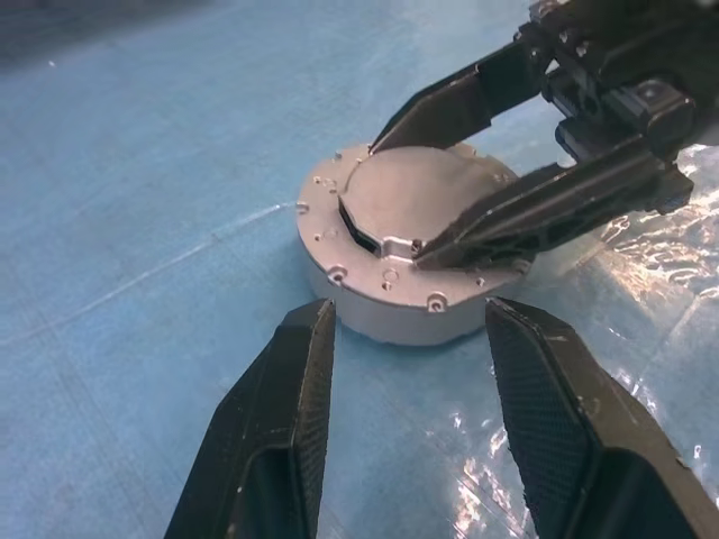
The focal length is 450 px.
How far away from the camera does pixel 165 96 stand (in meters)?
0.29

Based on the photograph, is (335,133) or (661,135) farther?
(335,133)

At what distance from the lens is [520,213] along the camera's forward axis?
4.92 inches

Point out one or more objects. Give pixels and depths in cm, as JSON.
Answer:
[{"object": "housing", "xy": [371, 309], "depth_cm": 15.0}]

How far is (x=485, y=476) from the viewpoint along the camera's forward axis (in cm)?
14.4

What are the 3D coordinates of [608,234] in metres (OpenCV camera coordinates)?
(0.116, -0.018, 0.207)

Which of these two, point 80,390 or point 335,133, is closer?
point 80,390

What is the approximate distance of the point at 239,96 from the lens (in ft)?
0.94

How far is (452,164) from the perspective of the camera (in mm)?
172

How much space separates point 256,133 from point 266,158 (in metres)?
0.03

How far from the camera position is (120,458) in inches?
5.83

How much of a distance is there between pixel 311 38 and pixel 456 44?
0.11 metres

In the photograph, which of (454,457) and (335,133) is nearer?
(454,457)

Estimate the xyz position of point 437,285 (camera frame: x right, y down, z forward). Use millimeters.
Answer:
(24, 4, 143)

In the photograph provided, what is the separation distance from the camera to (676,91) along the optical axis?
0.386 ft

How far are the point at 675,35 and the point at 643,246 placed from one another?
0.343 feet

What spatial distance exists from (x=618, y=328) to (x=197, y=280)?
0.18 m

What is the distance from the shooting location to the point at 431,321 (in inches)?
5.86
